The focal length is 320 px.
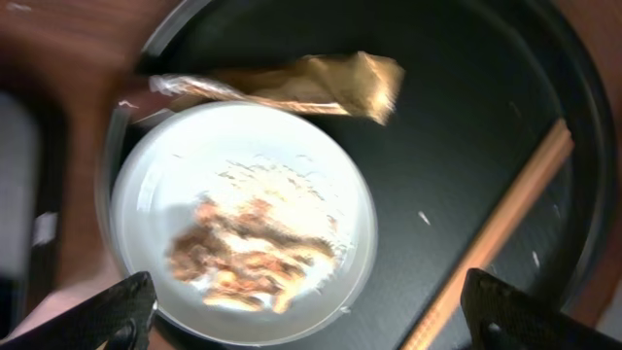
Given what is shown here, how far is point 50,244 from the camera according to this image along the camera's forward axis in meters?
0.24

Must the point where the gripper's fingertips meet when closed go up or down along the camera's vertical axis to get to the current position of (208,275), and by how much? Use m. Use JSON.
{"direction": "down", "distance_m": 0.043}

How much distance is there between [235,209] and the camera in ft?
0.77

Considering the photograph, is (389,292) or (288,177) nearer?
(288,177)

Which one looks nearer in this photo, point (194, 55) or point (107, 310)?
point (107, 310)

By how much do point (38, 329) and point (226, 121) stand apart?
175mm

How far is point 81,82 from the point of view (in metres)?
0.23

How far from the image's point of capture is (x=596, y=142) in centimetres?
21.7

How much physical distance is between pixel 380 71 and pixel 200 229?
0.17 metres

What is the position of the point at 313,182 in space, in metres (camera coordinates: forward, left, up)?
(0.236, -0.001, -0.005)

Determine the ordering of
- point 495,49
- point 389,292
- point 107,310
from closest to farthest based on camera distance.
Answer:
point 107,310, point 495,49, point 389,292

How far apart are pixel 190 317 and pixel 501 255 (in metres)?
0.25

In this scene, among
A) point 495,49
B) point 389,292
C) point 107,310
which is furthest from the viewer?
point 389,292

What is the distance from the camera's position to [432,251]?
0.826 feet

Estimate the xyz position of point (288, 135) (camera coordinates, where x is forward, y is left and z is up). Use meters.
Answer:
(0.225, 0.017, 0.029)

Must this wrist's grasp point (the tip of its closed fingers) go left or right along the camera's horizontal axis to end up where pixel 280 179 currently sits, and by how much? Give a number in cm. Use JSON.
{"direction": "left", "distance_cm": 2.2}

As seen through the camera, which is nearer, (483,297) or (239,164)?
(483,297)

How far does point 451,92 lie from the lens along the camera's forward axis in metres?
0.23

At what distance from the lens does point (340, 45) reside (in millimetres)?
220

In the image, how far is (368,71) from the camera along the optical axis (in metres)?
0.20

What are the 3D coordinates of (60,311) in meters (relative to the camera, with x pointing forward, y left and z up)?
(0.272, 0.219, -0.118)

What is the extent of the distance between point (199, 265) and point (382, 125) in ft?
0.55

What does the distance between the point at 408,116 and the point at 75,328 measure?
0.713ft

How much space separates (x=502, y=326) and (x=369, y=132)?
170mm

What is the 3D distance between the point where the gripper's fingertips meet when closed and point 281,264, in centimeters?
14.9

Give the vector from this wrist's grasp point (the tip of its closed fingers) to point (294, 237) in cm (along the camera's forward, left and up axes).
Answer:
(14.1, 1.2, -1.2)

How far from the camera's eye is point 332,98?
7.98 inches
